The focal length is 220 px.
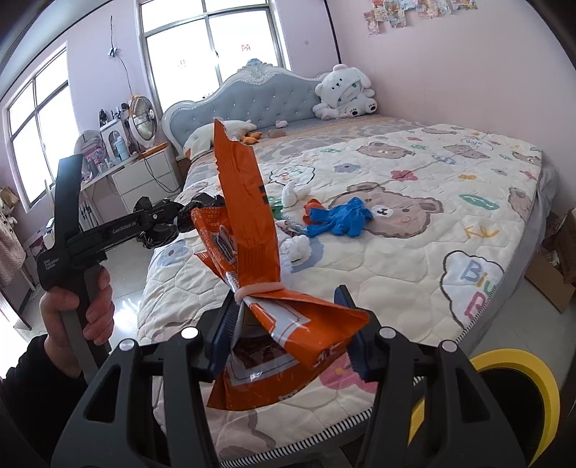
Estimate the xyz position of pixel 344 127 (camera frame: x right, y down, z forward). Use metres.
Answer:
(0.413, -0.792, 1.488)

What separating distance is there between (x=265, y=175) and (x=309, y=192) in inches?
9.26

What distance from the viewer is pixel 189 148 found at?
5.316 ft

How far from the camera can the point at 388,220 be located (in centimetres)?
38.0

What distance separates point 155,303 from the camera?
0.302m

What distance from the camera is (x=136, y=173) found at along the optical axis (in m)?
1.568

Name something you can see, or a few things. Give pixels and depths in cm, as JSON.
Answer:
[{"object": "orange snack wrapper", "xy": [248, 230], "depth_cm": 10.3}]

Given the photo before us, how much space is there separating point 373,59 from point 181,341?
8.200 ft

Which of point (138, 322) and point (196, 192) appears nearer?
point (138, 322)

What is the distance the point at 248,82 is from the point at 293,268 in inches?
86.03

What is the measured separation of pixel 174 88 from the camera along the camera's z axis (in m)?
1.742

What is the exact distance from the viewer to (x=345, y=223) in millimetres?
361

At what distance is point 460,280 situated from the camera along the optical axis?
9.32 inches

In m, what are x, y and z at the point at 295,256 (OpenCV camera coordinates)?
(0.009, 0.034, 0.325)

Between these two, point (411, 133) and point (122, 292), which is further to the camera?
point (122, 292)

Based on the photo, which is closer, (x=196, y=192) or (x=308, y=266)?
(x=308, y=266)

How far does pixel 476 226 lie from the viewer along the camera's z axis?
0.308 meters

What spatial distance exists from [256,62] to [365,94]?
1154 millimetres
